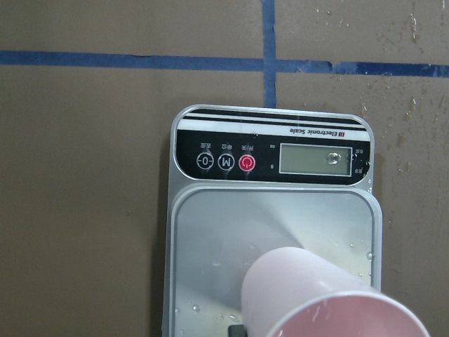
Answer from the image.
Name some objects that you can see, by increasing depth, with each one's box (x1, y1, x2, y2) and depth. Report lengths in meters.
silver electronic scale: [163, 105, 382, 337], 0.221 m
blue tape: [0, 51, 263, 72], 0.225 m
blue tape: [262, 0, 276, 108], 0.250 m
blue tape: [276, 60, 449, 78], 0.260 m

